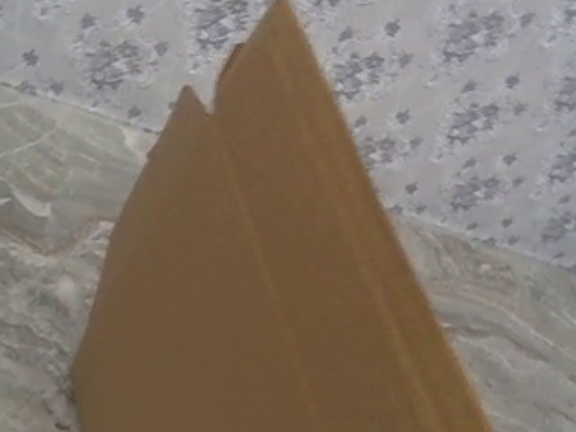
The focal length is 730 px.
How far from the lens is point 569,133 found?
65.6cm

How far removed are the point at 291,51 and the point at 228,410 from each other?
0.401ft

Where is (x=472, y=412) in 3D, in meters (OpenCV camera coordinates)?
(0.042, 0.046, 0.171)

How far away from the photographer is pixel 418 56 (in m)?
0.58

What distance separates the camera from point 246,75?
0.26 meters

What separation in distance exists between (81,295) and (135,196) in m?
0.14

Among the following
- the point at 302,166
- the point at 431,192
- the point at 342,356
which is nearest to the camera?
the point at 342,356

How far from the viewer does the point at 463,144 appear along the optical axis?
650 millimetres

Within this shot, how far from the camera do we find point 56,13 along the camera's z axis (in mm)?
512

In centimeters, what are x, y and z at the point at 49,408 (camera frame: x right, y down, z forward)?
(-13.1, 10.5, 38.3)

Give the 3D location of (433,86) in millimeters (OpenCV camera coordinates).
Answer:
(112, -100, 601)

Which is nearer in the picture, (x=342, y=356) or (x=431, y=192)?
(x=342, y=356)

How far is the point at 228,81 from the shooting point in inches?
10.47

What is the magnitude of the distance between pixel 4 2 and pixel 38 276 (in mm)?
199

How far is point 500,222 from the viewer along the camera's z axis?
0.73 meters

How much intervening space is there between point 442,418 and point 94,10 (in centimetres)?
42.5

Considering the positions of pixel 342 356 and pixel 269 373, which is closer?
pixel 342 356

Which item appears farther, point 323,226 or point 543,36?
point 543,36

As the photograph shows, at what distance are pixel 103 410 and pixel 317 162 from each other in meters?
0.20

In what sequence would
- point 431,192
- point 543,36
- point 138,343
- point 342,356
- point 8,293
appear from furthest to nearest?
point 431,192 → point 543,36 → point 8,293 → point 138,343 → point 342,356

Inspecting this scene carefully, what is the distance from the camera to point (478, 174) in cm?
67.9

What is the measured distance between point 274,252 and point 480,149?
1.510ft

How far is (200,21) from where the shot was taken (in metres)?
0.53
